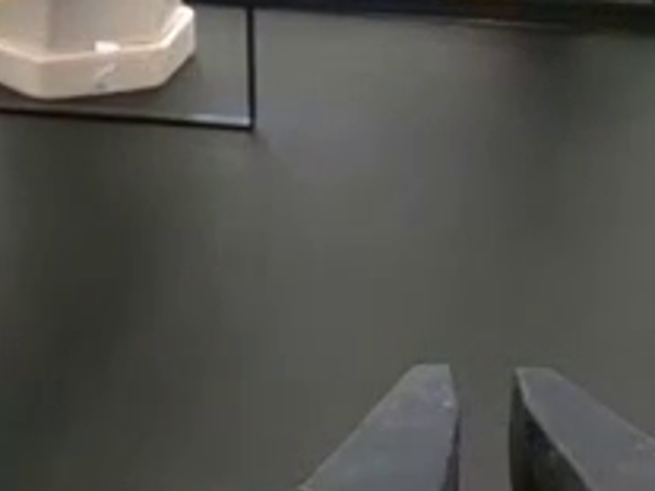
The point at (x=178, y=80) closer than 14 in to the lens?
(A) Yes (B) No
B

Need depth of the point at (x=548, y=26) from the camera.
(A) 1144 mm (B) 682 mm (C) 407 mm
B

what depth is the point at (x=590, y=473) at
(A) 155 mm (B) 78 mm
B

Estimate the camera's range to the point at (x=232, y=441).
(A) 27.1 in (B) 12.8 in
B

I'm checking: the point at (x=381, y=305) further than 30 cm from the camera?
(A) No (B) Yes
B

